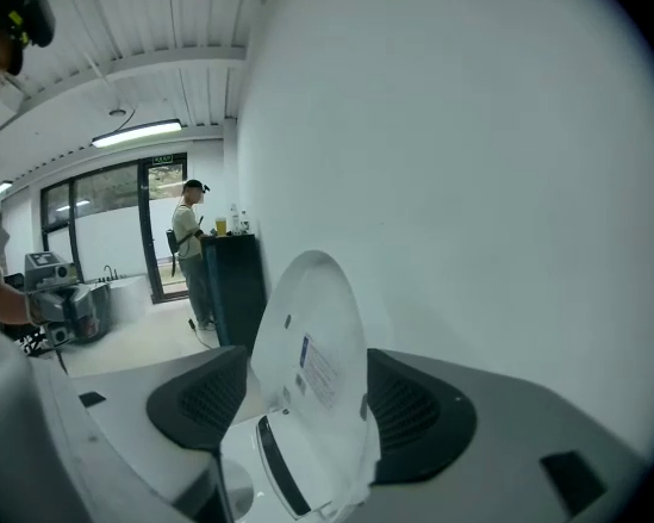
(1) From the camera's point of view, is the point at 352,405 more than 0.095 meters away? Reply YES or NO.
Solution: YES
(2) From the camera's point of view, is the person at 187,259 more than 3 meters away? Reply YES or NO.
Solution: NO
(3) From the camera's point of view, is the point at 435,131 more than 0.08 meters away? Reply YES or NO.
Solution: YES
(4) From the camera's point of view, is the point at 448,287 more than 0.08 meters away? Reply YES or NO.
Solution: YES
